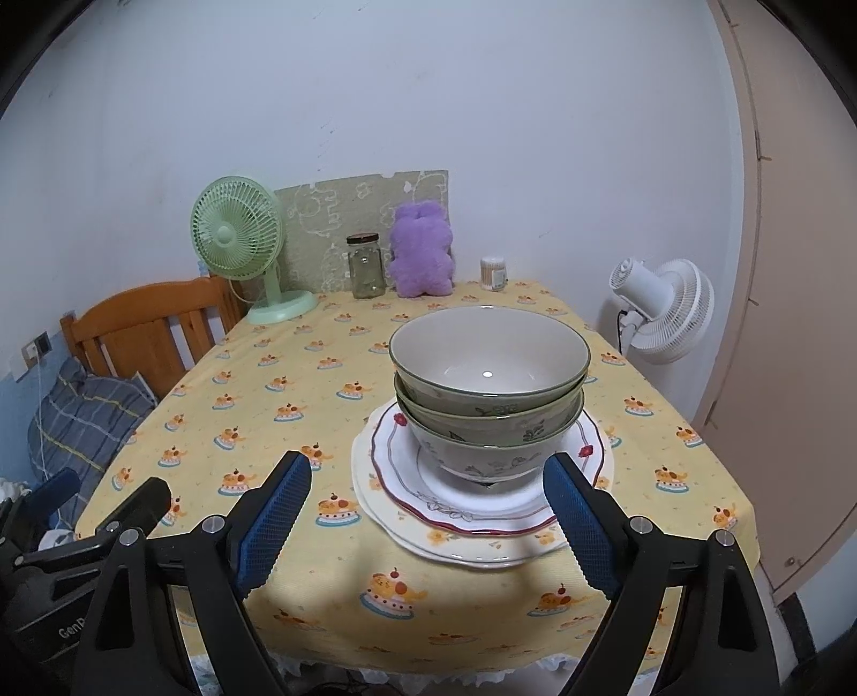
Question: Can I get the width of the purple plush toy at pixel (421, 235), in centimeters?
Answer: 12.4

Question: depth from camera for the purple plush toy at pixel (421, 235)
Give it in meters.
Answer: 0.654

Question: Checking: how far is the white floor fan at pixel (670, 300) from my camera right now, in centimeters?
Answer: 61.4

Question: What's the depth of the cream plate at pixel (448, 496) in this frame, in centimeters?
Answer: 22.2

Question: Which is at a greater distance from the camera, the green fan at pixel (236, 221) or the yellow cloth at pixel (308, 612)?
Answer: green fan

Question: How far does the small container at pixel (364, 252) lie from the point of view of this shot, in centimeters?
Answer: 66.3

